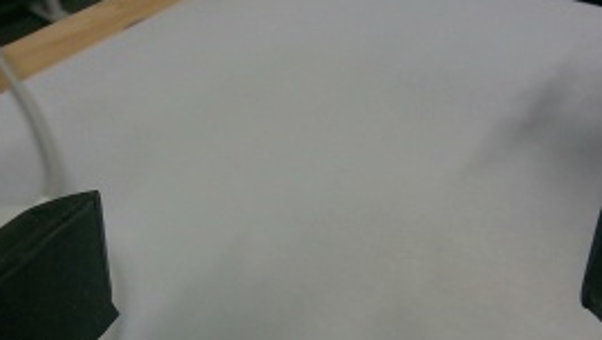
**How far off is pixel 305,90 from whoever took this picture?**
Roughly 36.4 centimeters.

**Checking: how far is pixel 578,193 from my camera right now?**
Roughly 29.0 centimeters.

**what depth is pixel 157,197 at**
Roughly 28.4 centimeters.

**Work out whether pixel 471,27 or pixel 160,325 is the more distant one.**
Pixel 471,27.

